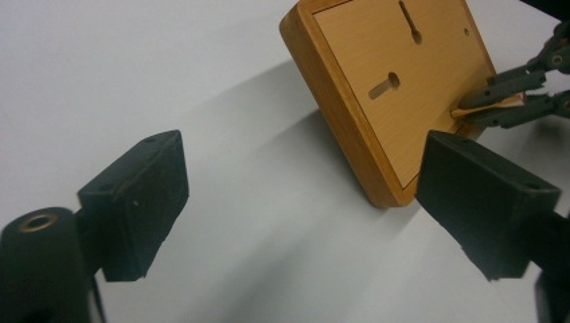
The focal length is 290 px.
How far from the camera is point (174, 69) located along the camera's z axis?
210mm

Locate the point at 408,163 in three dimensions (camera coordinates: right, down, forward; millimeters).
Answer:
(69, 1, 165)

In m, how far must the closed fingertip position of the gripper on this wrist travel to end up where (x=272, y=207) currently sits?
0.063

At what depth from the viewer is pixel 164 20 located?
0.791ft

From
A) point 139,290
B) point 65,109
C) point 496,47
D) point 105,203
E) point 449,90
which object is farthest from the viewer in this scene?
point 496,47

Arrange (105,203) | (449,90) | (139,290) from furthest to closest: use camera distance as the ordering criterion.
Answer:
(449,90)
(139,290)
(105,203)

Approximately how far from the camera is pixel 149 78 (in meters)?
0.200

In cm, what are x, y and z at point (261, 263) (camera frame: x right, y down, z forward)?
(-1.2, 5.0, 14.3)

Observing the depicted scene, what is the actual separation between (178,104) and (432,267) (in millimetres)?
182

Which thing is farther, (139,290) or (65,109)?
(65,109)

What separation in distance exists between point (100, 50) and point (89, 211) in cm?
18.9

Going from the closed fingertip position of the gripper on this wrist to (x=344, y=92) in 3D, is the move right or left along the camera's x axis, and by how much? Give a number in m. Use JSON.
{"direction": "right", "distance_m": 0.026}

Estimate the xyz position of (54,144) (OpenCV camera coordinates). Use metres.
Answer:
(-0.126, -0.009, 0.158)

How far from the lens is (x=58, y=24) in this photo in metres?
0.213

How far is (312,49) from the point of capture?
0.146 metres

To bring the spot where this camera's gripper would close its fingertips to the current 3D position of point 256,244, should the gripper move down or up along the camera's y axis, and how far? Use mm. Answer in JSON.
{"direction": "down", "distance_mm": 47}

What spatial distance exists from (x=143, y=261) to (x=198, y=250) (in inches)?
2.79

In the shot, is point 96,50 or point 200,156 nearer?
point 200,156

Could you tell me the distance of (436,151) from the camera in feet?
0.295

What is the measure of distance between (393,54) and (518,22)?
349 millimetres

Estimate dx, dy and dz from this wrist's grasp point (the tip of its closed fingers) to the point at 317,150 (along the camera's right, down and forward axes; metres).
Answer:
(0.017, -0.003, 0.085)

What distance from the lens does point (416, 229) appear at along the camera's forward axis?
172 mm

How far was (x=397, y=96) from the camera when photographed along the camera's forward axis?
6.66 inches

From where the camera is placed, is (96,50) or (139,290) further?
(96,50)

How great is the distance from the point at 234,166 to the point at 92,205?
0.355 ft

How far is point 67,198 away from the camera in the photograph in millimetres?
143

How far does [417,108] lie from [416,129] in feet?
0.047
